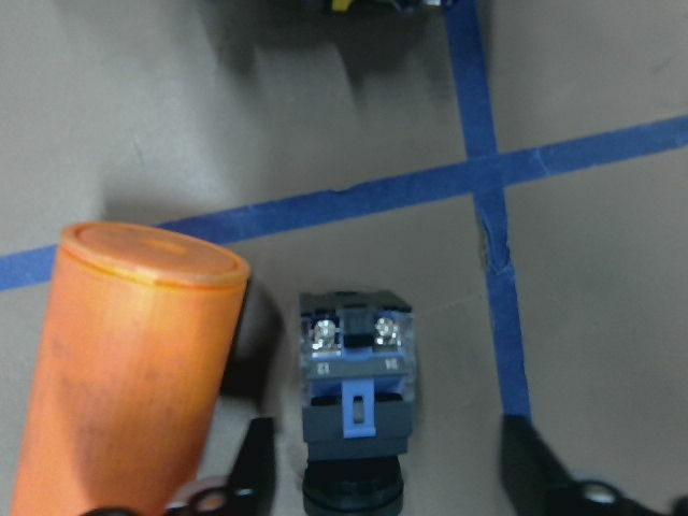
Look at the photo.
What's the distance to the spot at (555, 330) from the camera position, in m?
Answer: 0.171
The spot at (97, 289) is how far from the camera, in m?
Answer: 0.110
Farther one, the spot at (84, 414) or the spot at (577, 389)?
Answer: spot at (577, 389)
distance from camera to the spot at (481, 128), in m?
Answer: 0.155
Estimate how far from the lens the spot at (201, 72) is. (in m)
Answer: 0.142
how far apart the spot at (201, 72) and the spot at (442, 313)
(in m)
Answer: 0.105
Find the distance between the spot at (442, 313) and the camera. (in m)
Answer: 0.165
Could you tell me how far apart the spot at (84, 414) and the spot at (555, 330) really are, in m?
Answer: 0.144
